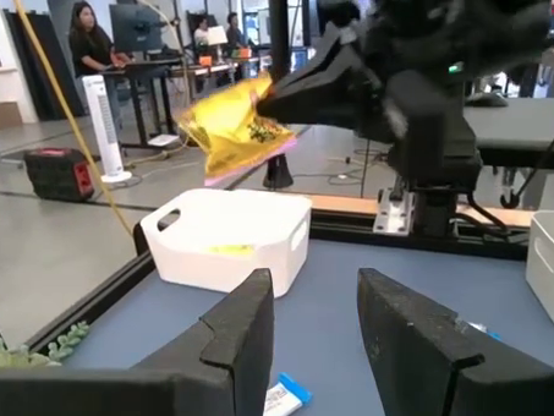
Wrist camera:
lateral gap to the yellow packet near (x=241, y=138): left by 4 centimetres
